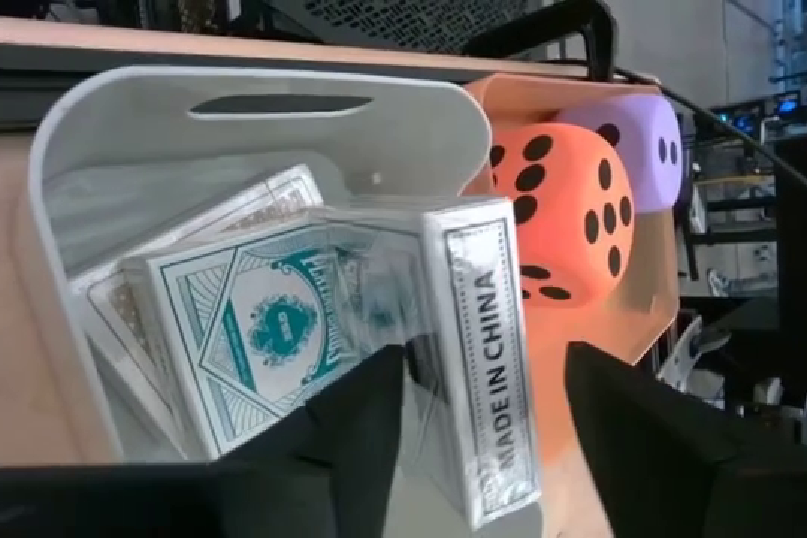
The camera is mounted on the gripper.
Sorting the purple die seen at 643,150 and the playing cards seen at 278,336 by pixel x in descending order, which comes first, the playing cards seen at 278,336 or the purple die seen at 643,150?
the purple die
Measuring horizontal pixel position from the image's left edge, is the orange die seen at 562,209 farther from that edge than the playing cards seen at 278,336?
yes
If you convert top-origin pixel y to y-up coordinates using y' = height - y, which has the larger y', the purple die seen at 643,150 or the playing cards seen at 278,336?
the purple die
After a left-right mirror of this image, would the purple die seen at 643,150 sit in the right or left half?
left
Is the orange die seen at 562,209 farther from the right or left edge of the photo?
left
